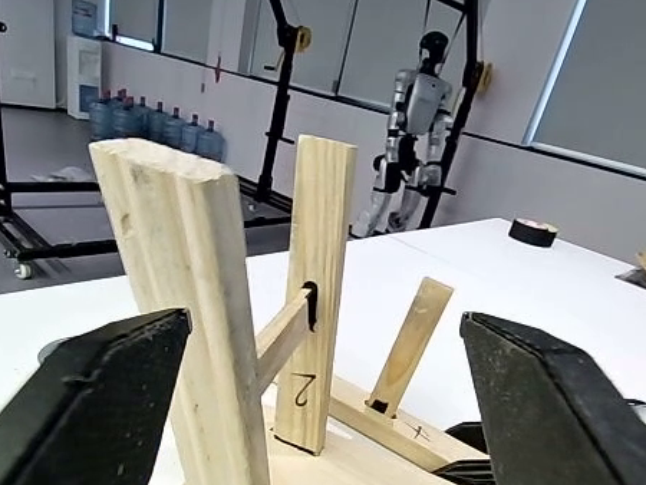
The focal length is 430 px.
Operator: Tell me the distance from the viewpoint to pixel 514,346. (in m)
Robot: Close to 0.075 m.
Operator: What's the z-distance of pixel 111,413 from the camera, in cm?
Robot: That's 6.9 cm.
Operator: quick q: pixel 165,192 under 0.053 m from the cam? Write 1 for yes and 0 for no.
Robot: 0
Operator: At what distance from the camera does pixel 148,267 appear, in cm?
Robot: I'd say 13.2 cm.
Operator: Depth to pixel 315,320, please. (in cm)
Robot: Somewhere near 24.9 cm.
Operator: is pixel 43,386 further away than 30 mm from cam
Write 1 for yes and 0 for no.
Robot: 1
